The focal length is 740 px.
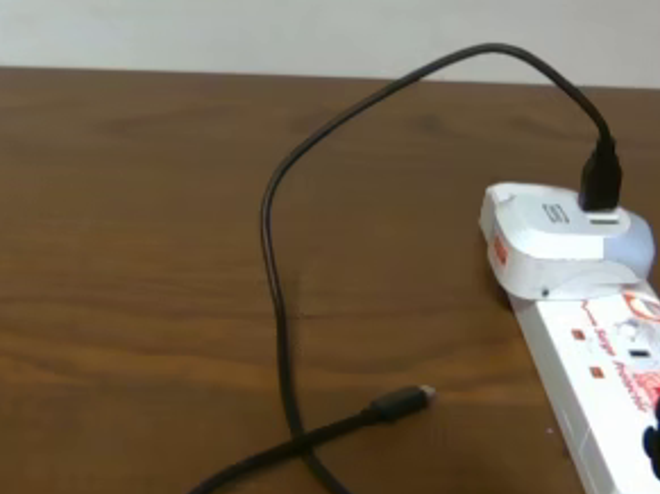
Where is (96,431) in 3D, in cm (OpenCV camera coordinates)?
(-9.5, 7.4, 29.7)

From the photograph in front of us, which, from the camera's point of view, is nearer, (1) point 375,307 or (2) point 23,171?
(1) point 375,307

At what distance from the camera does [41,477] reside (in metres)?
0.278

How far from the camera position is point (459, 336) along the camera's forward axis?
1.174 ft

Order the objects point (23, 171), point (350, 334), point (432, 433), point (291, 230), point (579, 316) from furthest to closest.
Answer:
point (23, 171) > point (291, 230) > point (350, 334) > point (579, 316) > point (432, 433)

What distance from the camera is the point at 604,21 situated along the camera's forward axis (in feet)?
1.944

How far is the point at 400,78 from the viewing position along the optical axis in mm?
602

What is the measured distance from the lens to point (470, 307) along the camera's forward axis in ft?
1.231

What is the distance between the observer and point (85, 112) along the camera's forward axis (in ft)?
1.712

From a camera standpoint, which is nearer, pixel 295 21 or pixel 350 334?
pixel 350 334

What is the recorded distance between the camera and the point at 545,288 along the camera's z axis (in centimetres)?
34.4

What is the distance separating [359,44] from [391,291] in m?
0.281

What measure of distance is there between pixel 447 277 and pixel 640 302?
0.305ft

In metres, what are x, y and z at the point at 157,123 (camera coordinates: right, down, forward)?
(-0.124, -0.089, 0.515)

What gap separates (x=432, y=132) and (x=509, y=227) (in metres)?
0.192

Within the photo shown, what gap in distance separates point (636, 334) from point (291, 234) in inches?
7.13

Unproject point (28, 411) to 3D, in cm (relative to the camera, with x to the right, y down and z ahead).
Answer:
(-12.5, 6.8, 30.2)

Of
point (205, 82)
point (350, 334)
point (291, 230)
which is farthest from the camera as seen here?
point (205, 82)

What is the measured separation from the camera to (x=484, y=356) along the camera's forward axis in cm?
34.7

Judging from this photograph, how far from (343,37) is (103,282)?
312mm

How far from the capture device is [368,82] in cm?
59.3

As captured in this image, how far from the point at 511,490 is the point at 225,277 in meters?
0.168

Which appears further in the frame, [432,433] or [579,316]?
[579,316]
